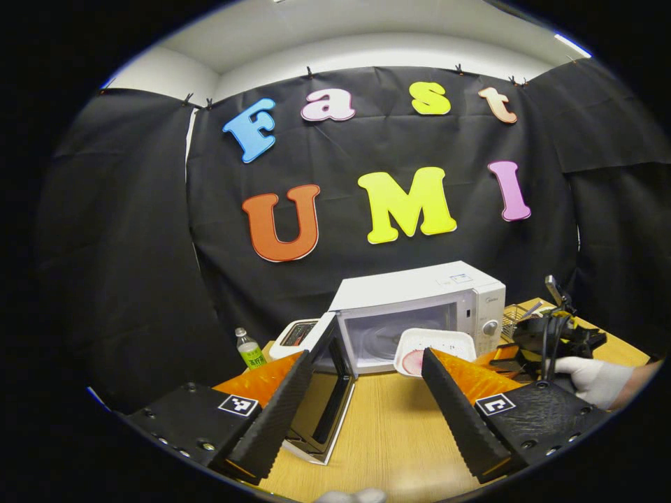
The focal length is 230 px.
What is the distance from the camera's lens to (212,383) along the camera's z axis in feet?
2.14

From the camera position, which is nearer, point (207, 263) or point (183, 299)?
point (183, 299)

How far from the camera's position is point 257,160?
0.77 metres

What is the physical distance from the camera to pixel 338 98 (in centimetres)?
71.2

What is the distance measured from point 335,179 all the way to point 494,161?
630 millimetres

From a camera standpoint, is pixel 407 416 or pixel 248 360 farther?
pixel 248 360

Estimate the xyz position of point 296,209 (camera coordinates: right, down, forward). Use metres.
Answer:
(-0.139, -0.164, 0.765)

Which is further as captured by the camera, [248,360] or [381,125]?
[381,125]

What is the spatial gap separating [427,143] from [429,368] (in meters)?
0.85

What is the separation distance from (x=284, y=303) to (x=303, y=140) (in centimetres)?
69.0

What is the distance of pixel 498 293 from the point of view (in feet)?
1.16

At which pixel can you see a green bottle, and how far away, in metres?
(247, 347), 0.480 metres

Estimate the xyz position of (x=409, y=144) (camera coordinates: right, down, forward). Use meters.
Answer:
(0.261, -0.460, 0.712)

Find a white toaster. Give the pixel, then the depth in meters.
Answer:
(294, 334), 0.513 meters

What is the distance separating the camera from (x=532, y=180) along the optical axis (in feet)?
2.02

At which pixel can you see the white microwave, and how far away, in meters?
(416,300), 0.404 meters

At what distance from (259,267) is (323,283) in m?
0.24

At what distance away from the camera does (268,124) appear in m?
0.75

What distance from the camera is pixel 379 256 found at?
2.485 ft

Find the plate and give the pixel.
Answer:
(436, 342)

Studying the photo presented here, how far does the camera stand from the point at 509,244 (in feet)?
2.17
